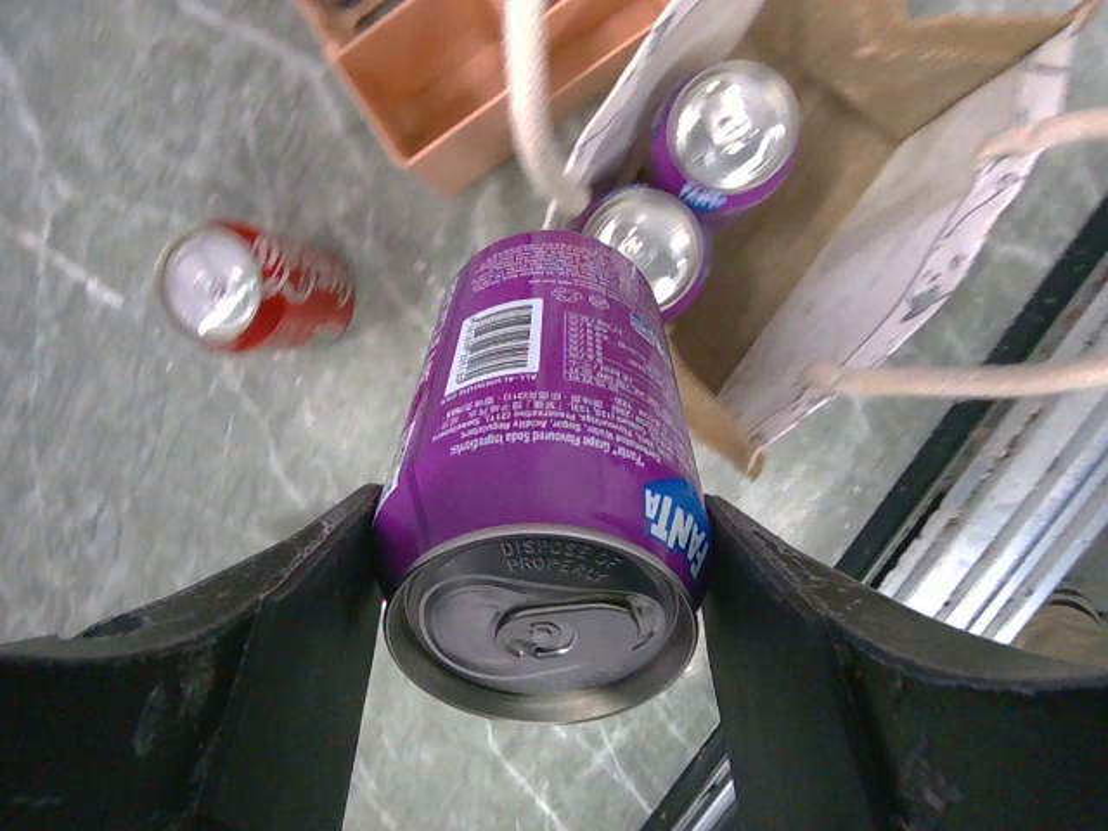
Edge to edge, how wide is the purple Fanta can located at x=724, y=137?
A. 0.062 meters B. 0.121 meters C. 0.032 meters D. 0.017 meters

A

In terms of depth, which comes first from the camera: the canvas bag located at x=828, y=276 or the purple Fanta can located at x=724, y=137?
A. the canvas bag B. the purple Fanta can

B

